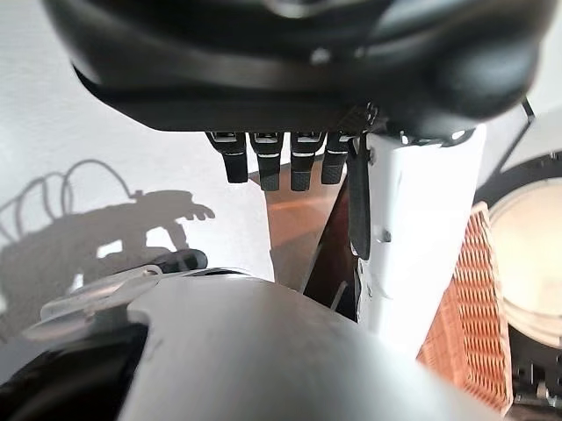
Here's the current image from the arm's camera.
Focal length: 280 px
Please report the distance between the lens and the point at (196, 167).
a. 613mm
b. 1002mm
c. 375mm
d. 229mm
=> a. 613mm
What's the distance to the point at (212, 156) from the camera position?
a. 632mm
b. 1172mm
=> a. 632mm
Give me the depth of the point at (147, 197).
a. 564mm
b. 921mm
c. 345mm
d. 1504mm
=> a. 564mm
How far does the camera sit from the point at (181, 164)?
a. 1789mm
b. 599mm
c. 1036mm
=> b. 599mm
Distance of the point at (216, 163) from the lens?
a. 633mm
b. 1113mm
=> a. 633mm
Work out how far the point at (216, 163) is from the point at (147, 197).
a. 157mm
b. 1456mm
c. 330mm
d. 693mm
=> a. 157mm
